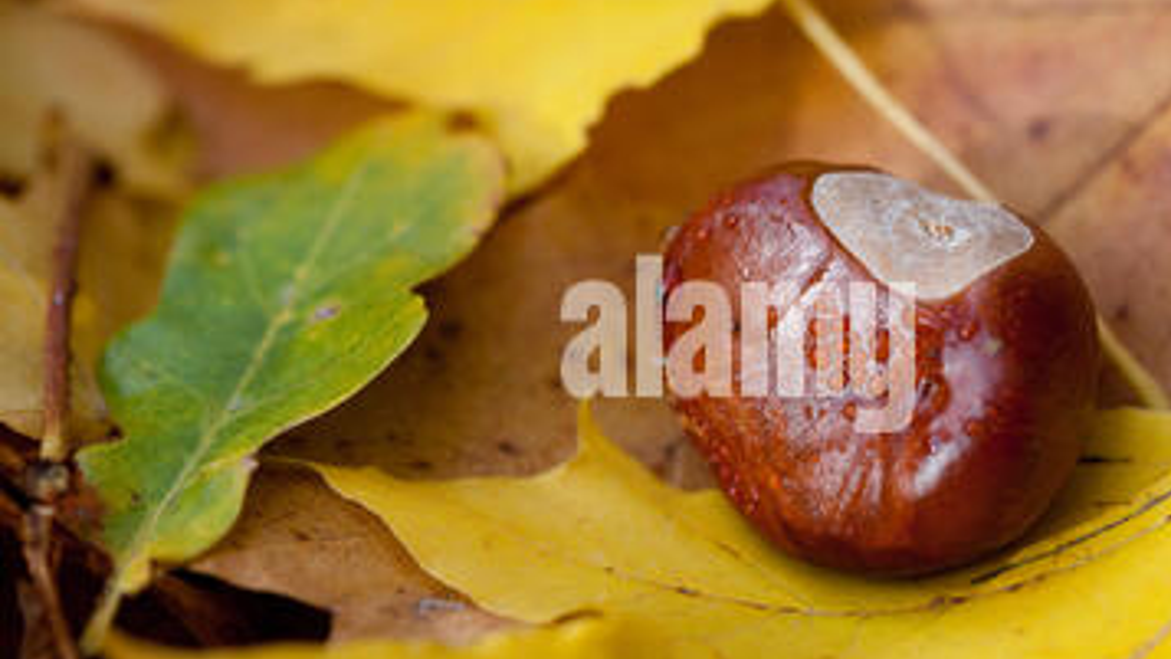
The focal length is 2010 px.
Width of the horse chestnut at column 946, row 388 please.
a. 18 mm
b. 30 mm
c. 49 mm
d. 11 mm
b.
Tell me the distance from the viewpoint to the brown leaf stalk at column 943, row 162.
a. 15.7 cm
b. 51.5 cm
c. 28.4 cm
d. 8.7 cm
a.
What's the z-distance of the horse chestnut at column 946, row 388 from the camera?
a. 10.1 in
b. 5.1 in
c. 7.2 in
b.
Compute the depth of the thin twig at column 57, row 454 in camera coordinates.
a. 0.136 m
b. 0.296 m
a.
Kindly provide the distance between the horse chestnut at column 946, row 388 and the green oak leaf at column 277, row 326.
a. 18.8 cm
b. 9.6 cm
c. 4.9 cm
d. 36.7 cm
c.
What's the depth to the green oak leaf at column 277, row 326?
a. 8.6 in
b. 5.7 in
b.
